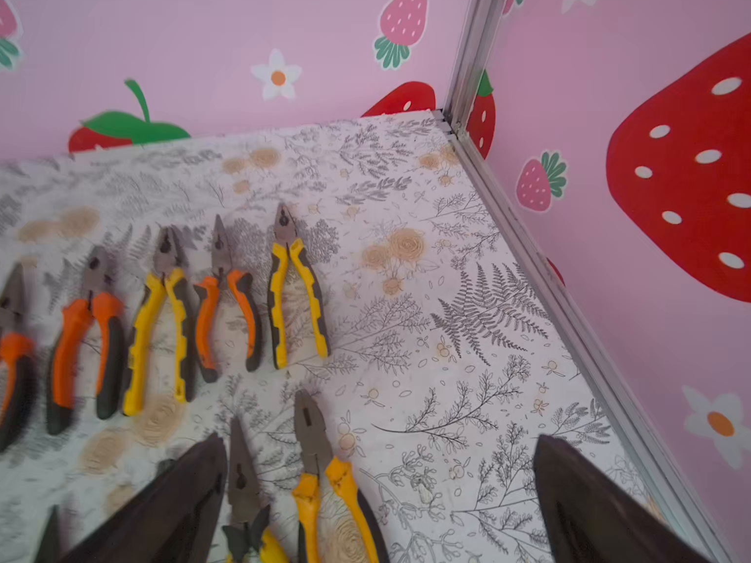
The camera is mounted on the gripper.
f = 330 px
- the yellow-and-black pliers near [168, 281] sideways correction: 214 millimeters to the left
- depth of the yellow-and-black pliers near [168, 281]: 339 millimeters
